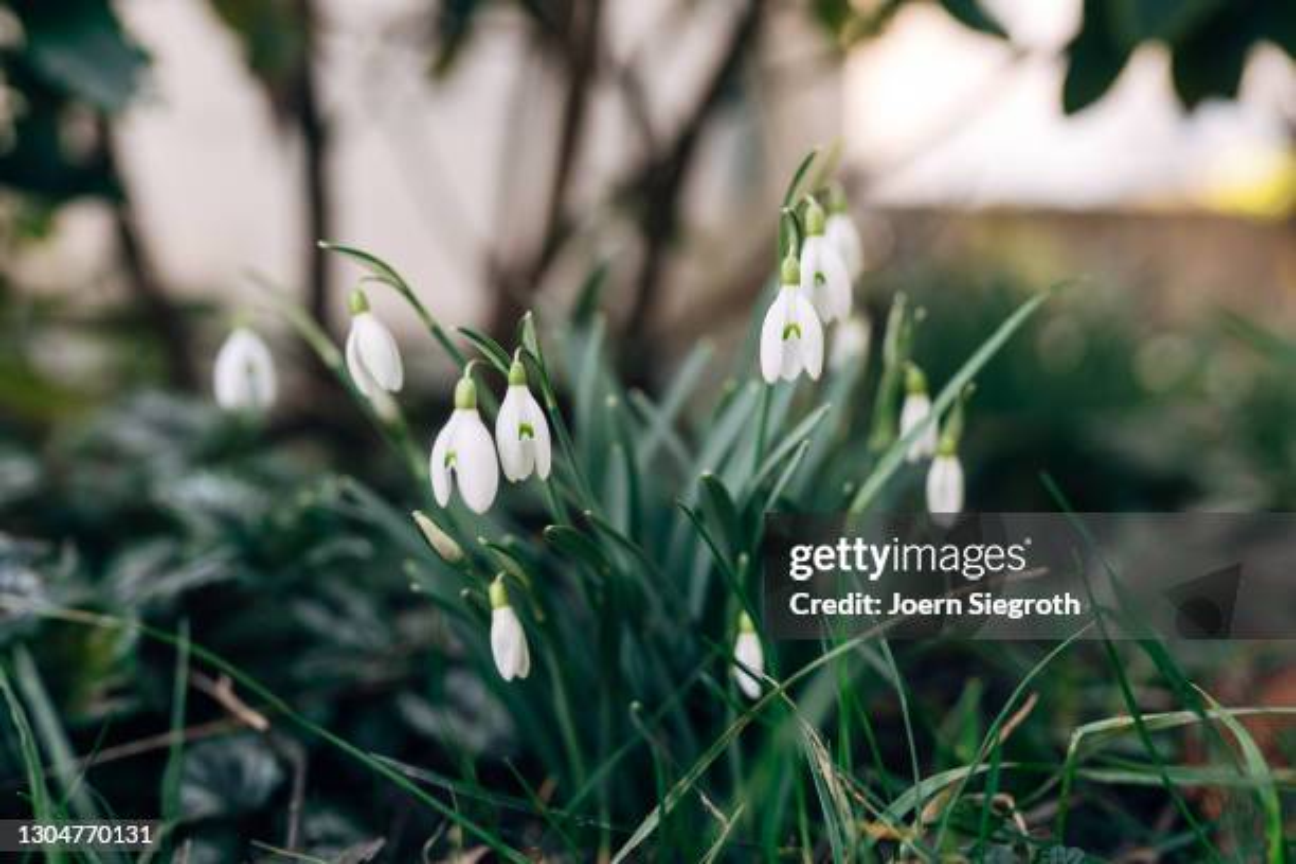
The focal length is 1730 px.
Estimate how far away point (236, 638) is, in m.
0.450
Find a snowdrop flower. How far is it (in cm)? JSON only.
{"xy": [464, 454], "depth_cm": 33.6}
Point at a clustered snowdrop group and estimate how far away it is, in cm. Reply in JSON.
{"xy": [526, 418], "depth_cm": 33.5}
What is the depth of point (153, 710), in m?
0.434
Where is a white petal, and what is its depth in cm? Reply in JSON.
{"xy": [475, 462], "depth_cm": 33.6}
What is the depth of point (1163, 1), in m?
0.409
